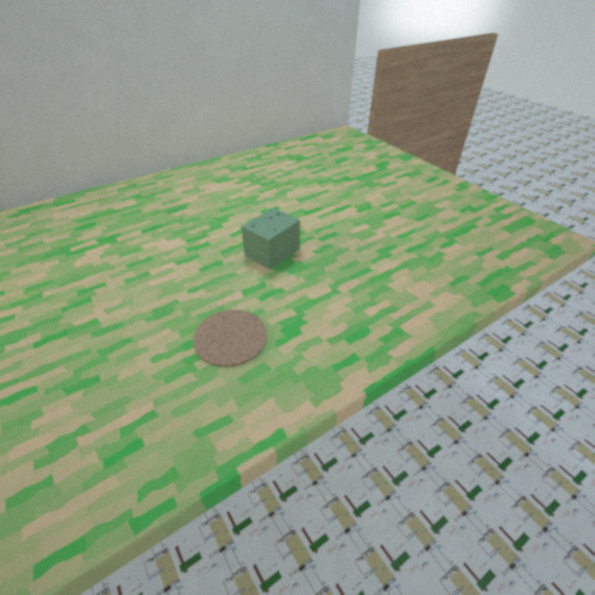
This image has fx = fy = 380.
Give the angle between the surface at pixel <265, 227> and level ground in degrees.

Approx. 0°.

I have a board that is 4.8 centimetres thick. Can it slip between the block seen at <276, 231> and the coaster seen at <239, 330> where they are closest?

Yes.

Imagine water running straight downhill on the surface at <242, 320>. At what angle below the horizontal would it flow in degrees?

Approx. 0°.

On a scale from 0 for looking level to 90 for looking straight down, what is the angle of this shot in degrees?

Approx. 43°.

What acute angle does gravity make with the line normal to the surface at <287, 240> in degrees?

Approx. 90°.

